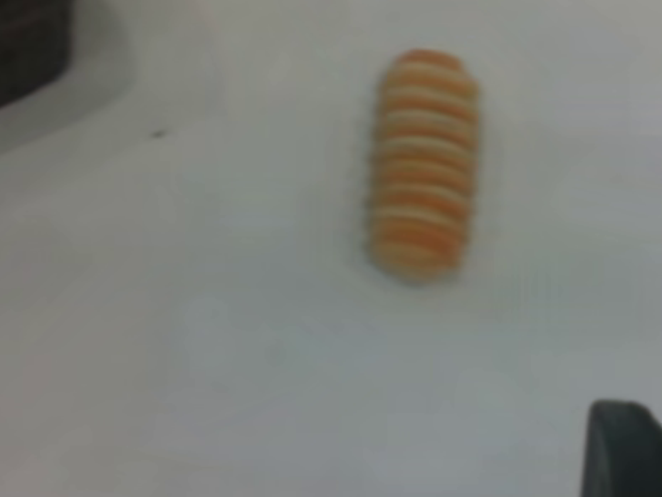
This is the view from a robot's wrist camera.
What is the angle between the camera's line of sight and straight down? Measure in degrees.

about 28°

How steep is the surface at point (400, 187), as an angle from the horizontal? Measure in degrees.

about 17°

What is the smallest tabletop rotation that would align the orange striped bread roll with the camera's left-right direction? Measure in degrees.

about 83°

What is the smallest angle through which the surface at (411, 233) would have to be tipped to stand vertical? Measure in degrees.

about 73°

